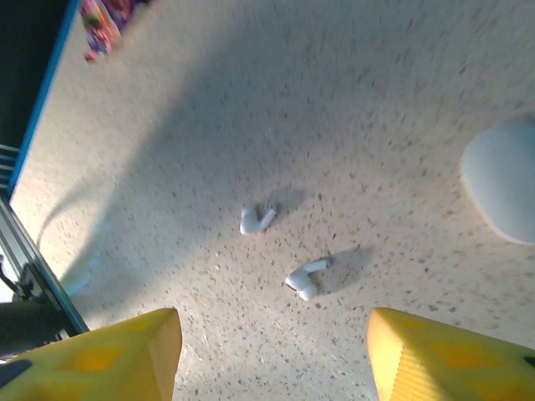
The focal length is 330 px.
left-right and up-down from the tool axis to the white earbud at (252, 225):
Left: 1.5 cm, down: 5.3 cm
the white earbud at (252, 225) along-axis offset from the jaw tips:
14.7 cm
